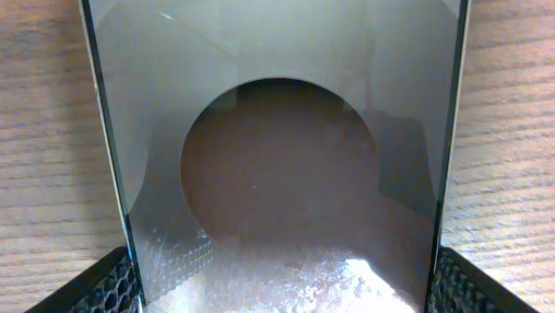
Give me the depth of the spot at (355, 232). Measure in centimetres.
8.5 centimetres.
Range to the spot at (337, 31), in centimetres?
6.9 centimetres.
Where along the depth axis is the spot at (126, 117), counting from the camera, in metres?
0.075 metres.
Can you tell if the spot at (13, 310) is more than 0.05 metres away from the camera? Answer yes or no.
Yes.
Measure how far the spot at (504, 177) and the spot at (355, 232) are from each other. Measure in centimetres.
4.2 centimetres.
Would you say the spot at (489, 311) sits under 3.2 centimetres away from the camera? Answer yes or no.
No.
